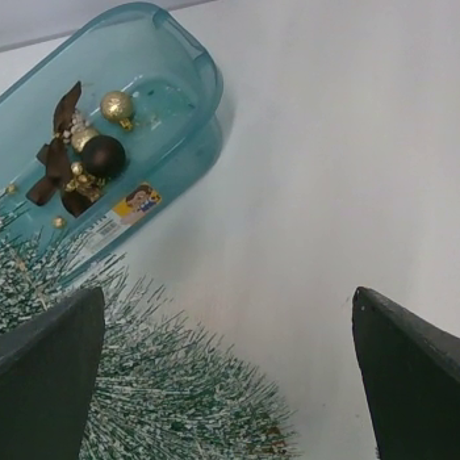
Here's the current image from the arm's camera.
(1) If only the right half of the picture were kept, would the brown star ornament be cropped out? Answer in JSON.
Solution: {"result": "yes"}
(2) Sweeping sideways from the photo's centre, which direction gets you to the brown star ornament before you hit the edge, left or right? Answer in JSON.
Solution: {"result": "left"}
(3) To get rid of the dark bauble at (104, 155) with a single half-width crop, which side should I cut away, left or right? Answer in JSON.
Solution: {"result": "left"}
